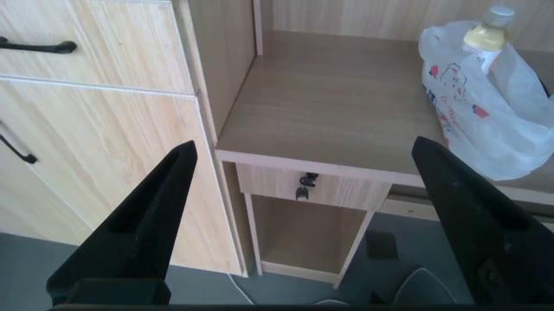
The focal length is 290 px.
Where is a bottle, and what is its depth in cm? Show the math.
Location: (486, 39)
Edge pixels: (475, 26), (505, 45)
Span in the image = √((505 - 475)² + (45 - 26)²) = 36 px
Physical span ≈ 5.7 cm
Distance from the camera = focal length · physical span / span in the image = 290 · 5.7 / 36 = 45.9 cm
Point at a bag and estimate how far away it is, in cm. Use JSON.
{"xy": [495, 108], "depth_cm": 40.7}
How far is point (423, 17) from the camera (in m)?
0.672
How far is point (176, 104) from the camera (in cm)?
42.8
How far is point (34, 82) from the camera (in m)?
0.441
